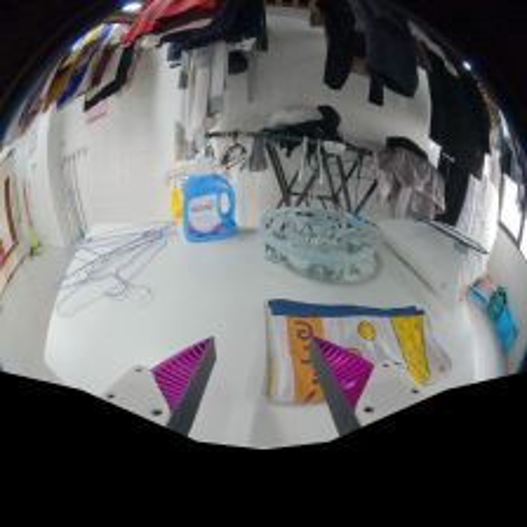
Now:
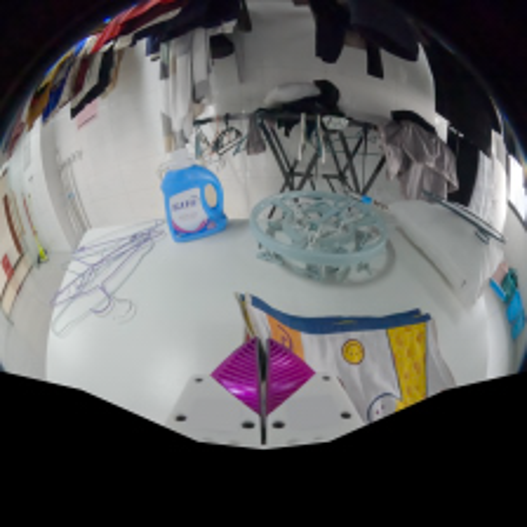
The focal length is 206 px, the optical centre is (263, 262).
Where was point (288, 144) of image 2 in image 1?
[287, 165]
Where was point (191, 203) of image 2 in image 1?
[208, 207]
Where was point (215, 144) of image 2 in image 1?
[224, 158]
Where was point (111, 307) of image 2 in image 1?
[127, 291]
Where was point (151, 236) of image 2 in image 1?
[164, 234]
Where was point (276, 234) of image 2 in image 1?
[283, 240]
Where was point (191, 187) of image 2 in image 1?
[210, 192]
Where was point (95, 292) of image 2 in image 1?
[107, 279]
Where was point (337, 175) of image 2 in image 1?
[331, 196]
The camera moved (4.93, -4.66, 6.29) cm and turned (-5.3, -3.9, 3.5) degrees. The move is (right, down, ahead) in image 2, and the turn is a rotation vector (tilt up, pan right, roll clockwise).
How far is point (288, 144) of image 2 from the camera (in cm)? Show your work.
In image 1: (287, 165)
Lens distortion: too large to triangulate
Depth ≈ 132.5 cm
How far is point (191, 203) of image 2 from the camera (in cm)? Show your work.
In image 1: (208, 207)
Lens distortion: too large to triangulate
Depth ≈ 45.6 cm
